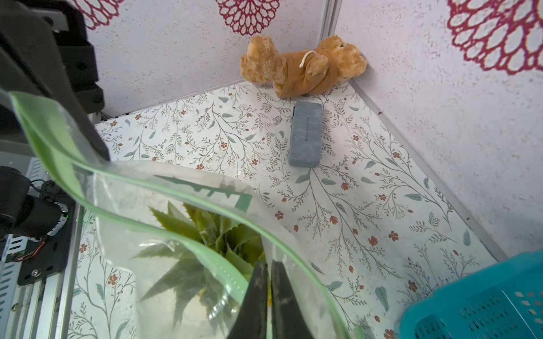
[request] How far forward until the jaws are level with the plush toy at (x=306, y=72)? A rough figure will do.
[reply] 431 mm or so.
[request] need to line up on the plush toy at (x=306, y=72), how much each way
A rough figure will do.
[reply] Adjust 83 mm to the right and 73 mm up.
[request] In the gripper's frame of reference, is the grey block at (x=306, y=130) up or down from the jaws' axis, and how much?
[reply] The TCP, moving up or down in gripper coordinates to center on the grey block at (x=306, y=130), needs to go 37 mm down.
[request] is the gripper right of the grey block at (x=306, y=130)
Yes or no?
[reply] No
